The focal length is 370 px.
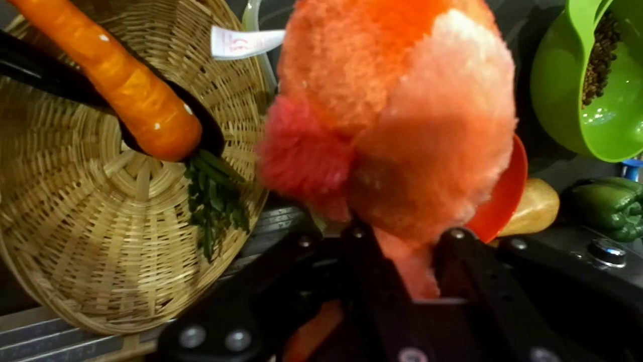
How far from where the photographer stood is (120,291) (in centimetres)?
26.6

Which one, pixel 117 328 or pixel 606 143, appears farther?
pixel 606 143

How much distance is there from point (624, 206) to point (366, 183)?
495 mm

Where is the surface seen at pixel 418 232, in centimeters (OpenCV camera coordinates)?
(3.4, 1.8, 13.1)

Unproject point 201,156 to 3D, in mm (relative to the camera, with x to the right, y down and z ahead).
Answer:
(-83, -17, 253)

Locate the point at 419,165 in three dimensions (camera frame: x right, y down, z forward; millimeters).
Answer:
(32, -5, 122)

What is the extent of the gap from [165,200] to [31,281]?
0.331 feet

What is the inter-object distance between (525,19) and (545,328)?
1.392 feet

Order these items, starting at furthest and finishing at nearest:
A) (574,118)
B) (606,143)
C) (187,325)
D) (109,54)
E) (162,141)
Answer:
(606,143)
(574,118)
(162,141)
(109,54)
(187,325)

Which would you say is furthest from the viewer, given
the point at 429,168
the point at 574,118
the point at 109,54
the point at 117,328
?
the point at 574,118

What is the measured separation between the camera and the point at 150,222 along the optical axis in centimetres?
29.8

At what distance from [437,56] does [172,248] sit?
10.06 inches

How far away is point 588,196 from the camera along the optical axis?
0.492m

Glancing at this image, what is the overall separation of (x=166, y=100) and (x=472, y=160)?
7.15 inches

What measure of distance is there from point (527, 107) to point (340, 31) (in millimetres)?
410

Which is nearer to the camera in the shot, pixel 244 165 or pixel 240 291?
pixel 240 291

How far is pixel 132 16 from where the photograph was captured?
0.765ft

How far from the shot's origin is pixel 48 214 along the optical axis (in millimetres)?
251

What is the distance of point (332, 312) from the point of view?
12.2cm

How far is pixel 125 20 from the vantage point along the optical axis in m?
0.234

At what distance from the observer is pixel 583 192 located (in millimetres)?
502

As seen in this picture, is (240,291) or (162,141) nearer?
(240,291)

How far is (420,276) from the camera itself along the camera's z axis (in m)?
0.129
